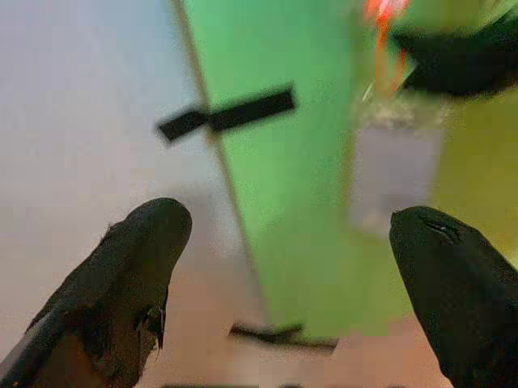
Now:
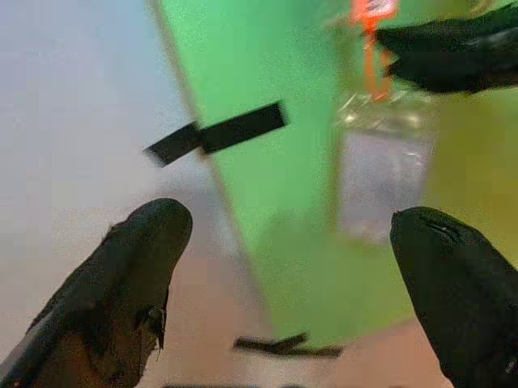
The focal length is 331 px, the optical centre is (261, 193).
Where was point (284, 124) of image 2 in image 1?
[296, 107]
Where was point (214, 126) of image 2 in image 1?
[223, 109]
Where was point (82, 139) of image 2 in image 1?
[92, 114]
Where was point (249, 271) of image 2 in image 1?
[251, 258]
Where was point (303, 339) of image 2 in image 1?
[301, 329]
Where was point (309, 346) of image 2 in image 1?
[307, 336]
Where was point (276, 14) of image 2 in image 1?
out of view
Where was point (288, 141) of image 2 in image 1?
[297, 127]
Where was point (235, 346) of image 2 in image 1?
[231, 333]
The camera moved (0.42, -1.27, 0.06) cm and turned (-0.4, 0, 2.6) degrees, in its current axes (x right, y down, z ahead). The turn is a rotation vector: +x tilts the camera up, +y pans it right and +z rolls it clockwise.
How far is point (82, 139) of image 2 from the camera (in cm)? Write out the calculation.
Same point in image 1: (92, 114)
Lens distortion: small
Without the rotation = (92, 114) rotated by (0.4, 0, -2.6) degrees = (88, 119)
Shift in y = 119 - 139 = -20 px
Pixels from centre = 119 - 193 = -74 px
Depth = (focal length * move down - pixels from centre * move ahead) / shift = (331 * (-1.27) - (-74) * 0.06) / (-20) = (-420.37 - (-4.44)) / (-20) = -415.93 / (-20) = 20.8 cm
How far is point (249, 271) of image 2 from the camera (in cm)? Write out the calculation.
Same point in image 1: (251, 258)
Lens distortion: small
Without the rotation = (251, 258) rotated by (0.4, 0, -2.6) degrees = (254, 256)
Shift in y = 256 - 271 = -15 px
Pixels from centre = 256 - 193 = 63 px
Depth = (focal length * move down - pixels from centre * move ahead) / shift = (331 * (-1.27) - 63 * 0.06) / (-15) = (-420.37 - 3.78) / (-15) = -424.15 / (-15) = 28.3 cm
